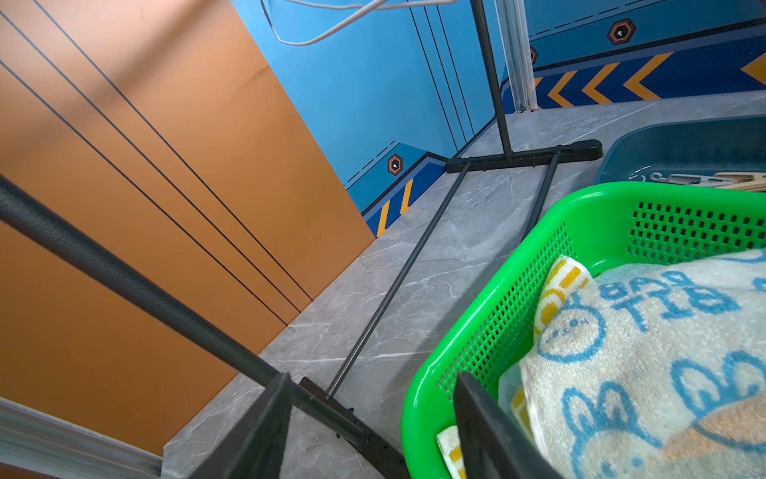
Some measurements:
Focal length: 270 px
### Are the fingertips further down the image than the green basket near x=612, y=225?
yes

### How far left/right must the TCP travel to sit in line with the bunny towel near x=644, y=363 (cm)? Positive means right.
15.7

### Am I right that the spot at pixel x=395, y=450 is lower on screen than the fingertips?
yes

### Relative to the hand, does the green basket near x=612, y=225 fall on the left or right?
right

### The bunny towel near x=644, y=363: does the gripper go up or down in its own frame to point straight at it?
down

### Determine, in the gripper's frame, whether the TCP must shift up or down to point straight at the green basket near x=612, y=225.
down

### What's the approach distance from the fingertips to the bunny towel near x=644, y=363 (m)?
0.045

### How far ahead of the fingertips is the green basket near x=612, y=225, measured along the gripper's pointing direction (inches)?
9.4

